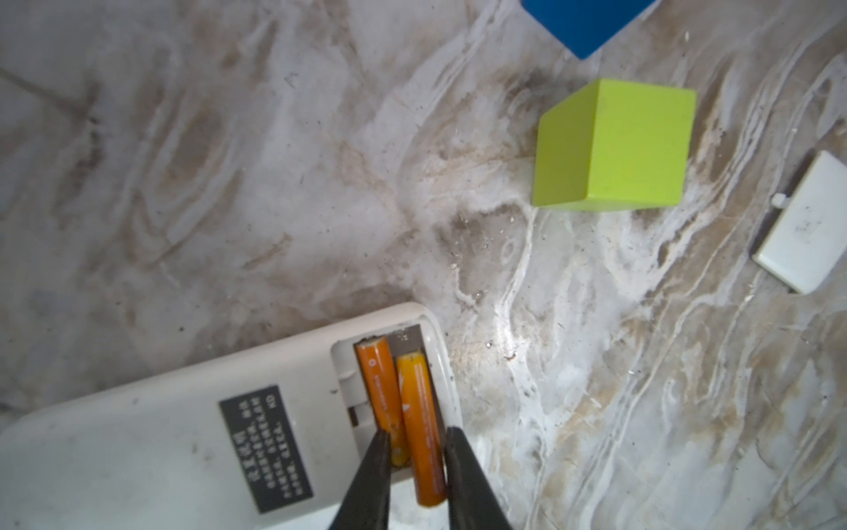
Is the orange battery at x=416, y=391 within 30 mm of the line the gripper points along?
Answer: Yes
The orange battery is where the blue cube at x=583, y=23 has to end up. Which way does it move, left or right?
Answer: left
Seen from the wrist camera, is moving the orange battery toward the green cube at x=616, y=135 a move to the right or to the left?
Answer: right
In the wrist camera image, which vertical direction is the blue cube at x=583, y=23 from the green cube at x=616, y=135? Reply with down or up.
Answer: up
